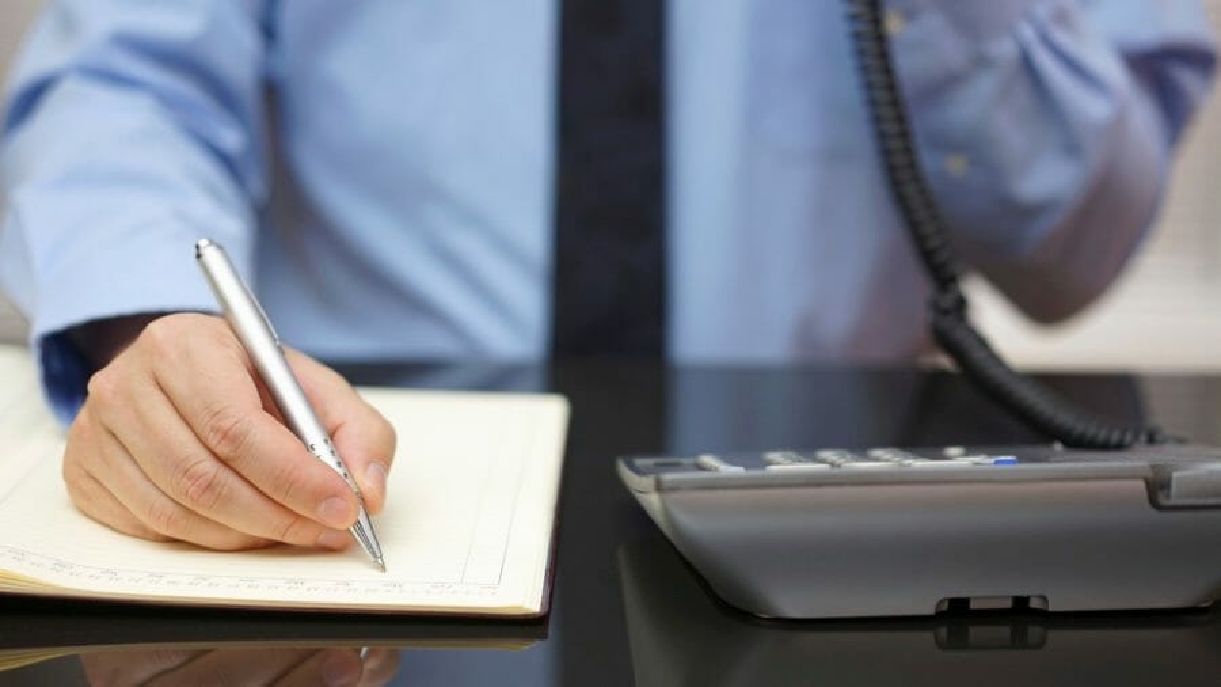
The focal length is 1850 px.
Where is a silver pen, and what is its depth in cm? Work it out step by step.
Location: (277, 375)
Endpoints: (201, 239), (383, 570)
Apparent size = √((383 − 201)² + (570 − 239)²) = 378 px
Real size ≈ 13.0 cm
Distance = focal length × real size ÷ apparent size = 1850 × 13.0 ÷ 378 = 63.6 cm
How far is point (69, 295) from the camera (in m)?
0.775
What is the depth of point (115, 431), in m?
0.631
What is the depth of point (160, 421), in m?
0.618
